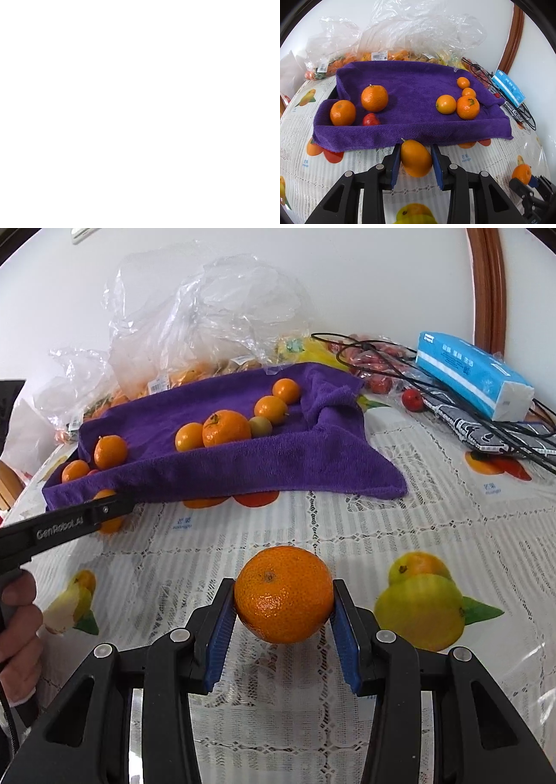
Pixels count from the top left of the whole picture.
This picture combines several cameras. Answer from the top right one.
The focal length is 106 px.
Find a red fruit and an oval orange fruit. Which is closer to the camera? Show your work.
Red fruit: pixel (370, 120), depth ≈ 12.3 cm
Oval orange fruit: pixel (416, 159), depth ≈ 9.8 cm
Comparison: 9.8 < 12.3
Closer: oval orange fruit
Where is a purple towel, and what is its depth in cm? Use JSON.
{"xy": [414, 89], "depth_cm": 21.3}
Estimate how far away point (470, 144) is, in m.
0.152
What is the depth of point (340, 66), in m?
0.234
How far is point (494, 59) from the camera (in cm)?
41.4
